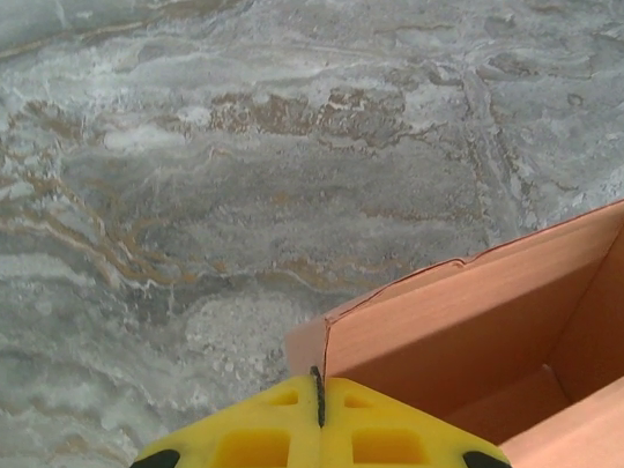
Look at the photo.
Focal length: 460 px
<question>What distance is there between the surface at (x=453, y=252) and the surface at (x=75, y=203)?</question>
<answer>19.3 centimetres or so.</answer>
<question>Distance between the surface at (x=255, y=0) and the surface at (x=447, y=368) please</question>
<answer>approx 25.0 centimetres</answer>
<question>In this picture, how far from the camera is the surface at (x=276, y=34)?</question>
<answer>About 28.3 centimetres from the camera.</answer>
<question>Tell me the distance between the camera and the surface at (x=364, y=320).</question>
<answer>12.0 centimetres or so.</answer>
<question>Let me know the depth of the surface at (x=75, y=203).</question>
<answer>Around 21.1 centimetres.</answer>
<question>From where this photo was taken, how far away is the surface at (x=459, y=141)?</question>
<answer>The depth is 28.2 centimetres.</answer>
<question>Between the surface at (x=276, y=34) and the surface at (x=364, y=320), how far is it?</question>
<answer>About 22.3 centimetres, straight-line.</answer>
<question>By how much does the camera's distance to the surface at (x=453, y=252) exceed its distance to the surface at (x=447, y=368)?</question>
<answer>Approximately 8.6 centimetres.</answer>
